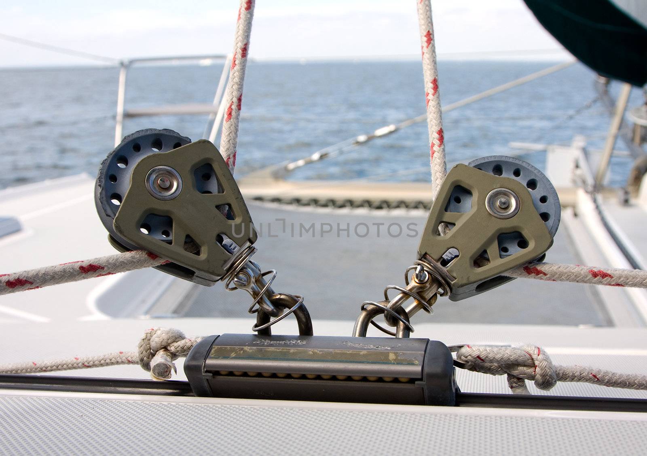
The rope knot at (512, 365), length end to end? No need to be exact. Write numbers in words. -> six centimetres
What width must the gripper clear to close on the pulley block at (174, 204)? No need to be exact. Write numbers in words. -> eight centimetres
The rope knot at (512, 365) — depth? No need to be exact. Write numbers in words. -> fifty-three centimetres
